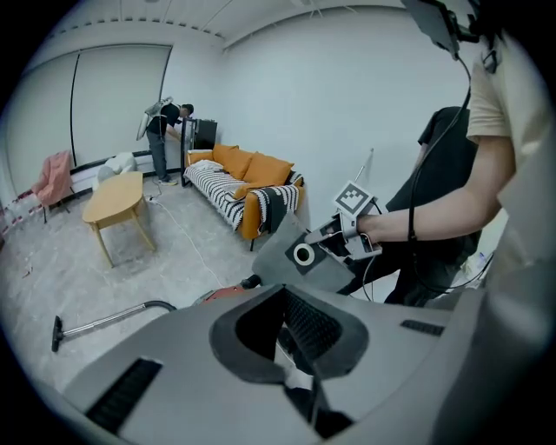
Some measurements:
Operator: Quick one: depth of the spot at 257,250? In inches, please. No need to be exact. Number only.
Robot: 47
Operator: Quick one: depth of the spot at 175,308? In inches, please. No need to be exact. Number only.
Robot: 23
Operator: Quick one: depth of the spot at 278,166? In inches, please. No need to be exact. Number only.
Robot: 48
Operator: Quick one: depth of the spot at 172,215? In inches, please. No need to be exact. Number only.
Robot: 49
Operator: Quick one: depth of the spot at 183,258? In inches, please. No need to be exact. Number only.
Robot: 36
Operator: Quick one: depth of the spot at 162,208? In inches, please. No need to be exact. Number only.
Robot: 51
